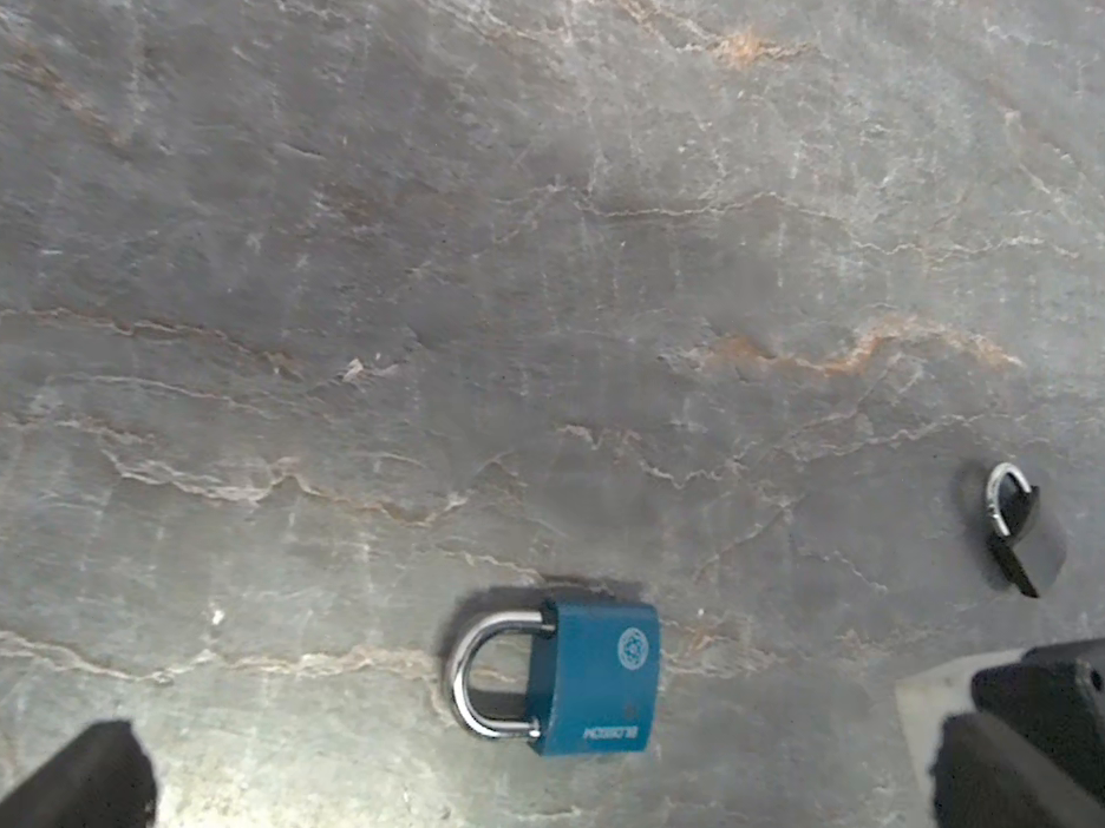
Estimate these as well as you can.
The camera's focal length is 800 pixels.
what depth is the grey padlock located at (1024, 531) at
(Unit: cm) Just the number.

31.8

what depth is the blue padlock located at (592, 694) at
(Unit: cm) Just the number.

21.7

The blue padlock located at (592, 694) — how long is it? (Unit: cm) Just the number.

5.9

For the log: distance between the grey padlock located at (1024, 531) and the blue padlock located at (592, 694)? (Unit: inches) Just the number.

8.2

